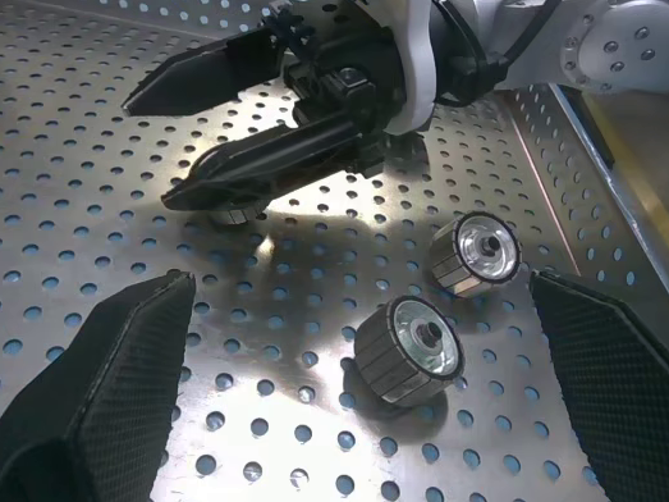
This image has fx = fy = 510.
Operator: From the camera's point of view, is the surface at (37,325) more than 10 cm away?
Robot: Yes
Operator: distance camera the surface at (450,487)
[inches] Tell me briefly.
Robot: The z-distance from the camera to the surface at (450,487) is 6.7 in.
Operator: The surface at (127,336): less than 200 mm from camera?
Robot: Yes
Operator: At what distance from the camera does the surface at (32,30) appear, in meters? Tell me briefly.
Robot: Looking through the camera, the surface at (32,30) is about 0.314 m away.
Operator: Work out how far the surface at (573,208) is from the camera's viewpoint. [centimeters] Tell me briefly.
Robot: The estimated depth of the surface at (573,208) from the camera is 28.3 cm.
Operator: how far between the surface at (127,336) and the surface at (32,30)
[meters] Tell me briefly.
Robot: distance from the surface at (127,336) to the surface at (32,30) is roughly 0.334 m
